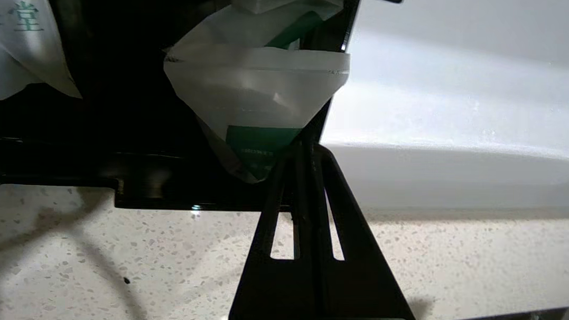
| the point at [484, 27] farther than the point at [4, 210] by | 219 mm |
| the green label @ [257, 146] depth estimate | 132 mm |
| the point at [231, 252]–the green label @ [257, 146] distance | 123 mm |
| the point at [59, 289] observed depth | 209 mm |
